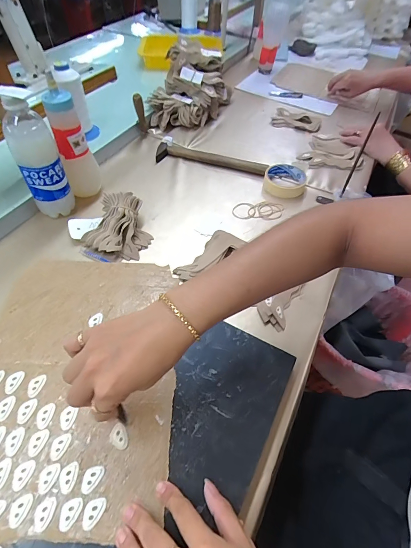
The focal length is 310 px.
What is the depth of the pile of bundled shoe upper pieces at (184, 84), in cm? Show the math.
Edges: (189, 38), (189, 129)
True span ≈ 23.0 cm
Span in the image = 129 - 38 = 91 px
Depth = focal length · true span / span in the image = 310 · 23.0 / 91 = 78.4 cm
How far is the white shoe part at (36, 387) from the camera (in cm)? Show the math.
Edges: (44, 374), (29, 398)
True span ≈ 3.2 cm
Span in the image = √((44 - 29)² + (398 - 374)²) = 28 px
Depth = focal length · true span / span in the image = 310 · 3.2 / 28 = 35.4 cm
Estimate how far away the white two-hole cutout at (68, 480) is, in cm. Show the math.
Edges: (75, 461), (63, 494)
True span ≈ 3.4 cm
Span in the image = √((75 - 63)² + (494 - 461)²) = 35 px
Depth = focal length · true span / span in the image = 310 · 3.4 / 35 = 30.1 cm
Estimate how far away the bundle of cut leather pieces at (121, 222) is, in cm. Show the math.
Edges: (130, 192), (100, 253)
True span ≈ 11.6 cm
Span in the image = √((130 - 100)² + (253 - 192)²) = 68 px
Depth = focal length · true span / span in the image = 310 · 11.6 / 68 = 52.9 cm
